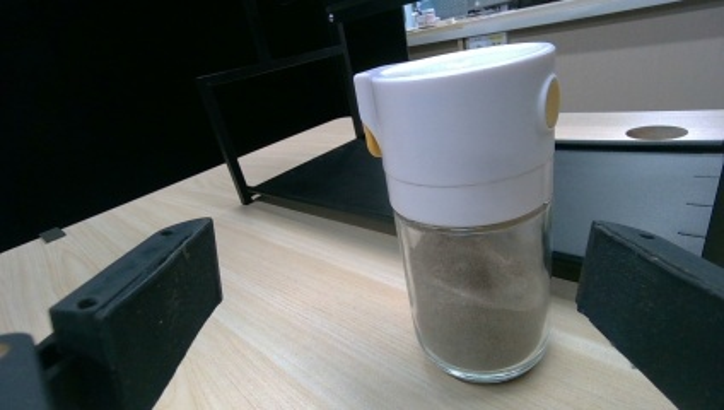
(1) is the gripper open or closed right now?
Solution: it's open
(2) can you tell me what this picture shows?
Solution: a glass container of greyish-brown powder with a white top stands on a light wooden table between two dark gripper fingers, with a black frame behind it.
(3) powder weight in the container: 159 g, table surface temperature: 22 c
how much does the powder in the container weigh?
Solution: 159 g
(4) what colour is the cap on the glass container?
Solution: white
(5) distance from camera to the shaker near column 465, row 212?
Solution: 0.132 m.
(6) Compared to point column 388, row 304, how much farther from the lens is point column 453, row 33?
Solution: 1.363 m.
